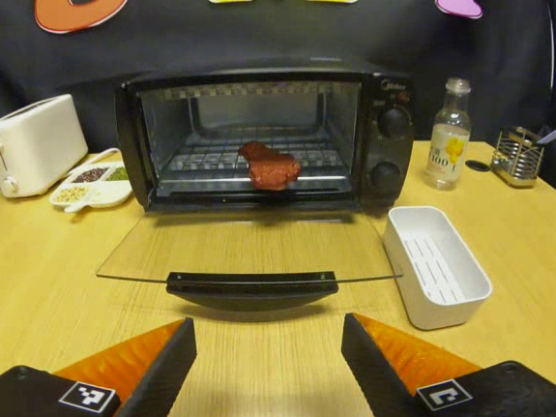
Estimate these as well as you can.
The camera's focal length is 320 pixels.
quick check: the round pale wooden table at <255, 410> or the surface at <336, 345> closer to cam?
the round pale wooden table at <255, 410>
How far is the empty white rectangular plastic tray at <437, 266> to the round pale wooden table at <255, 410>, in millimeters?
239 millimeters
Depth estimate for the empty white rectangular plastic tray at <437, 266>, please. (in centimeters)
29.5 centimeters
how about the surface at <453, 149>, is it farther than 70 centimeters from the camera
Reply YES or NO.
NO
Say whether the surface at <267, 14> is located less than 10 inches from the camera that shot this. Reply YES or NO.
NO
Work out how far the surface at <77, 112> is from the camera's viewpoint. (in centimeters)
57.7 centimeters
